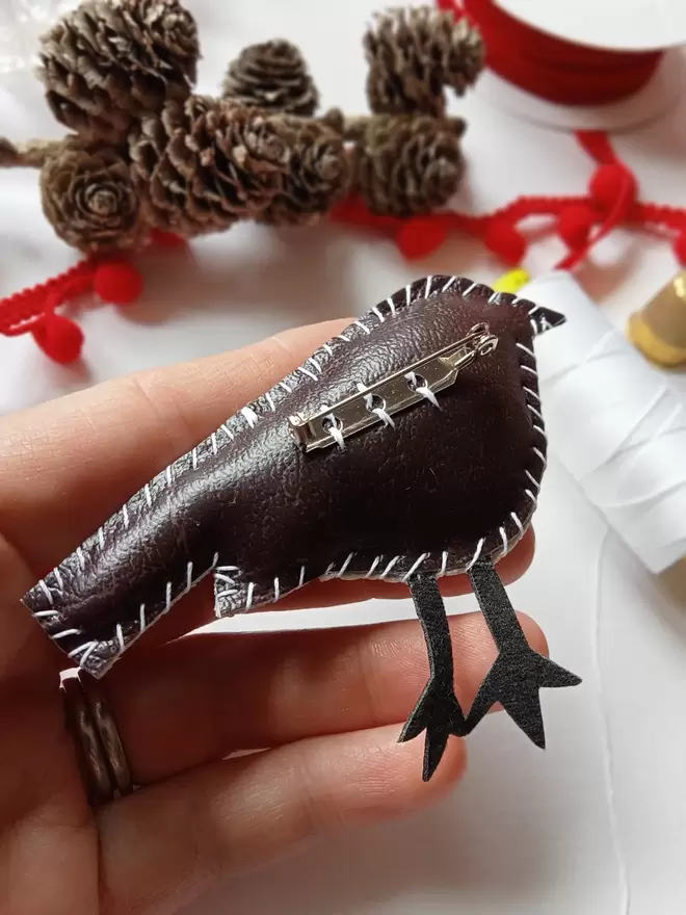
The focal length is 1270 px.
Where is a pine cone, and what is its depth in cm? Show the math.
Location: (206, 164)
Edges: (133, 179), (289, 150)
Span in pixels = √((289 − 133)² + (179 − 150)²) = 159 px
Physical span ≈ 2.6 cm
Distance from the camera = focal length × physical span ÷ span in pixels = 1270 × 2.6 ÷ 159 = 20.8 cm
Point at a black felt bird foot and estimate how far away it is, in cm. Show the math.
Location: (512, 661)
Edges: (485, 559), (537, 744)
Span in pixels = √((537 − 485)² + (744 − 559)²) = 192 px
Physical span ≈ 2.6 cm
Distance from the camera = focal length × physical span ÷ span in pixels = 1270 × 2.6 ÷ 192 = 17.2 cm
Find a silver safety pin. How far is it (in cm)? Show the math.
Location: (392, 392)
Edges: (296, 440), (496, 338)
Span in pixels = √((496 − 296)² + (440 − 338)²) = 225 px
Physical span ≈ 2.9 cm
Distance from the camera = focal length × physical span ÷ span in pixels = 1270 × 2.9 ÷ 225 = 16.4 cm
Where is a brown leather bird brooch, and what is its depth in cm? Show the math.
Location: (348, 497)
Edges: (45, 626), (539, 414)
Span in pixels = √((539 − 45)² + (626 − 414)²) = 538 px
Physical span ≈ 7.1 cm
Distance from the camera = focal length × physical span ÷ span in pixels = 1270 × 7.1 ÷ 538 = 16.8 cm
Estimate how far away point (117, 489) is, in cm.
19.0
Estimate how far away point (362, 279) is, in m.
0.239
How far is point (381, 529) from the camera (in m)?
0.167
